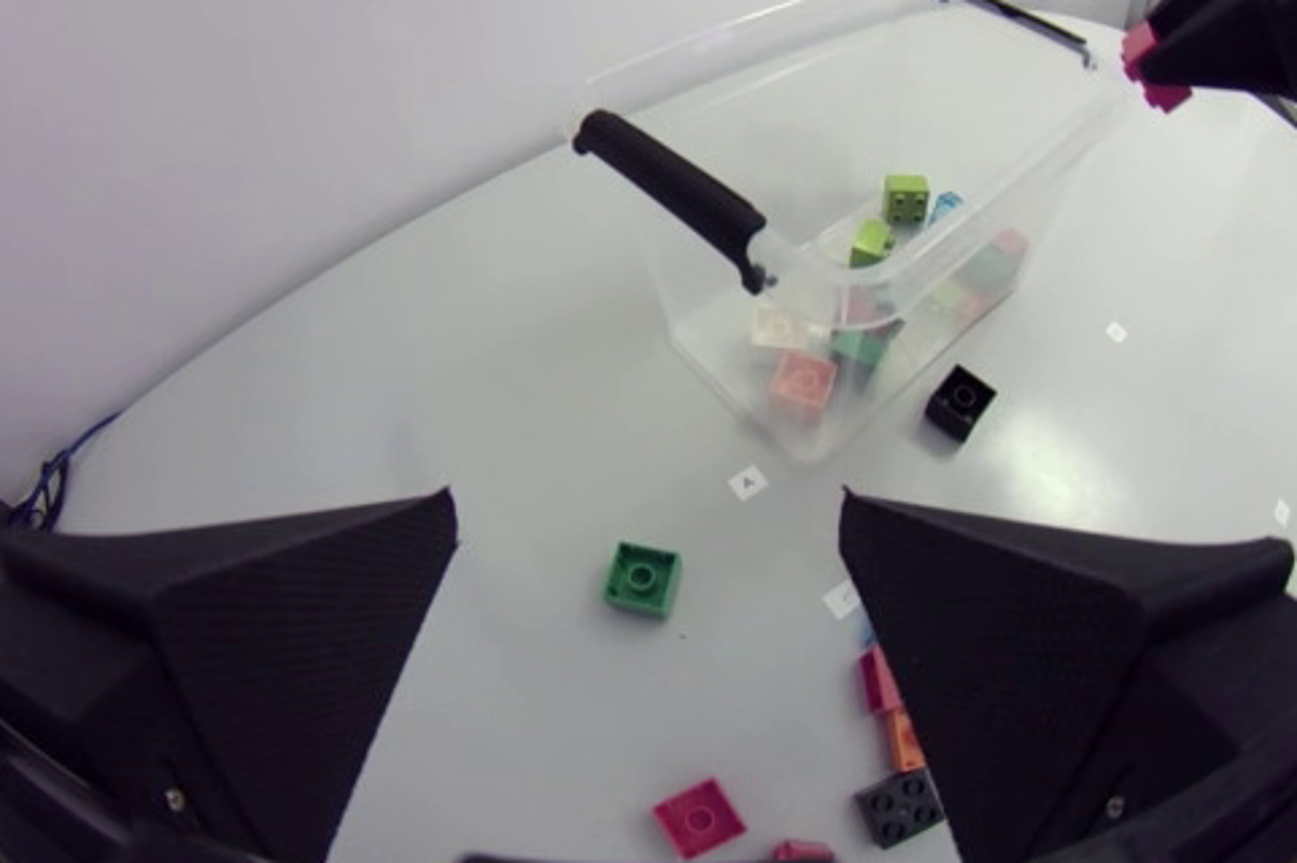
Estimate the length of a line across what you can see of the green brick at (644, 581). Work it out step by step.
Actual span: about 3.5 cm
Edge pixels: (607, 572), (675, 589)
Span in the image = sqrt((675 - 607)^2 + (589 - 572)^2) = 70 px
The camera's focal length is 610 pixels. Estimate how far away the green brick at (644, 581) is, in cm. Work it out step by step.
Distance from the camera = focal length * actual span / span in the image = 610 * 3.5 / 70 = 30.5 cm
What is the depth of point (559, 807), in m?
0.24
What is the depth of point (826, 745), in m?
0.24
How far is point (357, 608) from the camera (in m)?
0.07
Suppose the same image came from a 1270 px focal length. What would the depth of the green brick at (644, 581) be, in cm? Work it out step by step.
Distance from the camera = focal length * actual span / span in the image = 1270 * 3.5 / 70 = 63.5 cm
